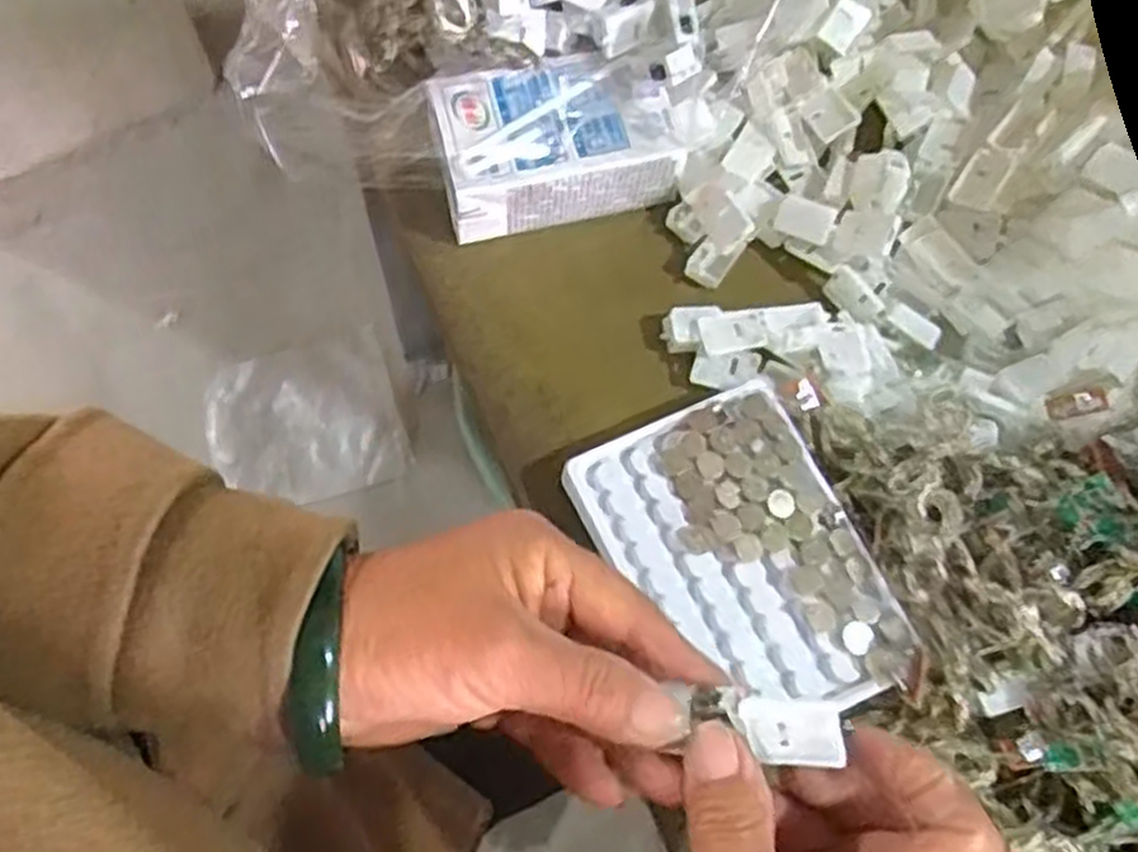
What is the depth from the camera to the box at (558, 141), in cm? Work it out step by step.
Edges: (442, 168), (672, 124)
Actual size across the line of sight ~ 10.8 cm
Size in the image = sqrt((672 - 442)**2 + (168 - 124)**2) = 234 px
Focal length ~ 920 px
Distance from the camera = focal length * actual size / size in the image = 920 * 10.8 / 234 = 42.5 cm
